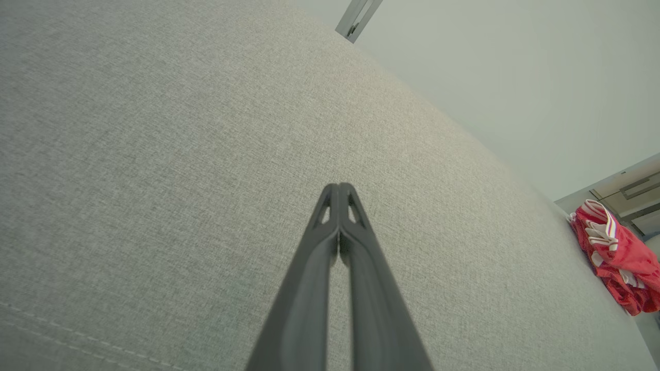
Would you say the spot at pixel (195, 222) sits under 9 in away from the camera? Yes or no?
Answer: Yes.
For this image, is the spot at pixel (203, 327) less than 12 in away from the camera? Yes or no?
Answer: Yes.
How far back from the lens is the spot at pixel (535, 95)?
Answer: It's 26.6 in away.
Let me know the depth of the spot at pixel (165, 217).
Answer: The depth is 5.7 in.
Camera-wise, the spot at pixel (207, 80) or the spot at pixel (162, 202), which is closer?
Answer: Should be the spot at pixel (162, 202).
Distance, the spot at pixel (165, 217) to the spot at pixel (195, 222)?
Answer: Roughly 0.6 in.
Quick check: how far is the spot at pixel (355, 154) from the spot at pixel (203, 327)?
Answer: Roughly 6.8 in.
